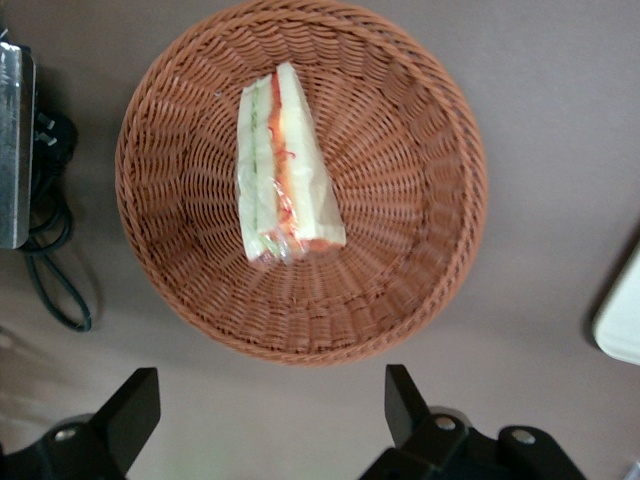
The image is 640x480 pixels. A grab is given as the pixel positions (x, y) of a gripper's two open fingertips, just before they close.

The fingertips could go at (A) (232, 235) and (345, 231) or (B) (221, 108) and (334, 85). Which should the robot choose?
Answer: A

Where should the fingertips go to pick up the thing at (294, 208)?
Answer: [[221, 214], [345, 196]]

